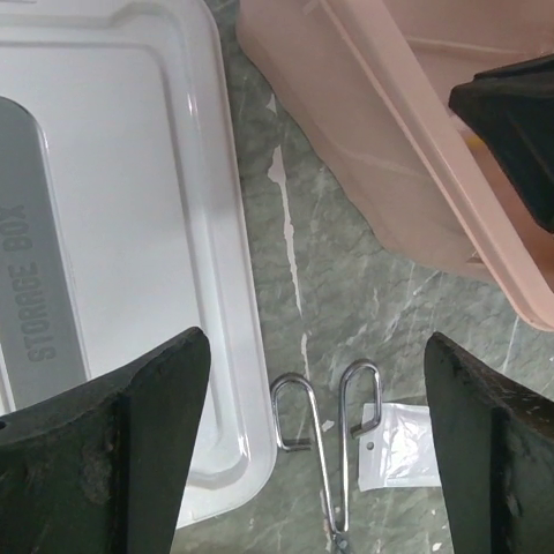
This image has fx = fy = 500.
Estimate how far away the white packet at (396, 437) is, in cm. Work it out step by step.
True size ≈ 6.1 cm
Endpoints: (395, 403), (399, 488)
Size in pixels = √((399 − 395)² + (488 − 403)²) = 85 px
Depth = focal length × true size / size in pixels = 500 × 6.1 / 85 = 35.9 cm
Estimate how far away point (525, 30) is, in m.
0.36
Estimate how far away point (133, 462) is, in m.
0.09
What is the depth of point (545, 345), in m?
0.40
